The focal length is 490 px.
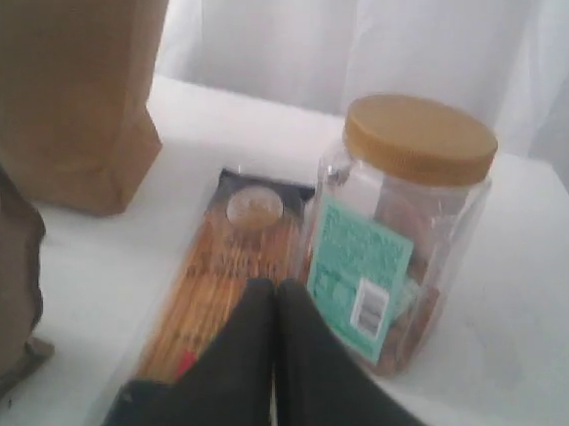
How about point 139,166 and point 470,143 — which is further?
point 139,166

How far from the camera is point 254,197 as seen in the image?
47.0 centimetres

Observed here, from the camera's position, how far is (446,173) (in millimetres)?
281

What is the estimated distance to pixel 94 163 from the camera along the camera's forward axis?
1.400ft

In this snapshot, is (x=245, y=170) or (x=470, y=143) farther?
(x=245, y=170)

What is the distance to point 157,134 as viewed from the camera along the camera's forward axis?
566 mm

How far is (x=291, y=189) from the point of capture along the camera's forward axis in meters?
0.50

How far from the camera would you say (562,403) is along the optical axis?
366 millimetres

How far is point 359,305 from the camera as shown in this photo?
0.34 metres

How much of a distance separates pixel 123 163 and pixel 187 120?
23.4 cm

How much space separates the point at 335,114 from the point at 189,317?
21.30 inches

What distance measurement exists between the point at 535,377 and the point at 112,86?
396mm

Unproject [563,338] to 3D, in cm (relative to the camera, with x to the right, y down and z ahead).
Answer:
(23.1, 10.3, 42.4)

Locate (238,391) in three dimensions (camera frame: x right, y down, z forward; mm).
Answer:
(-7, 26, 73)

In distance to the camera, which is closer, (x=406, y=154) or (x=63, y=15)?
(x=406, y=154)

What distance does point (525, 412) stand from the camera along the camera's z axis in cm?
35.4

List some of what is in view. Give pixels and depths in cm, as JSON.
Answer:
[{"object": "jar", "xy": [409, 225], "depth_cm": 29.7}, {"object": "spaghetti packet", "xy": [219, 285], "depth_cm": 36.6}]

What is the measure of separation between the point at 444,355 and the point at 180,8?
2.124 feet
